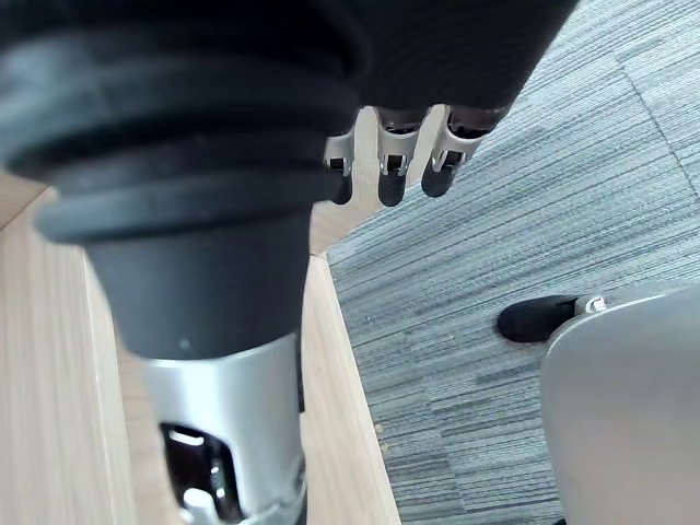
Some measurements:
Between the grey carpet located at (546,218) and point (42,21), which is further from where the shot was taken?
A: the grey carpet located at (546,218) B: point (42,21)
A
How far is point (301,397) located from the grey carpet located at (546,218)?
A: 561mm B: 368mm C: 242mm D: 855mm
A
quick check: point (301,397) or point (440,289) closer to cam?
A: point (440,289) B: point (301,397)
B
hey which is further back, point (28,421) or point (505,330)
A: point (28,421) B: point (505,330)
B
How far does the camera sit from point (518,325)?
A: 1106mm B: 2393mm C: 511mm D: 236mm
C
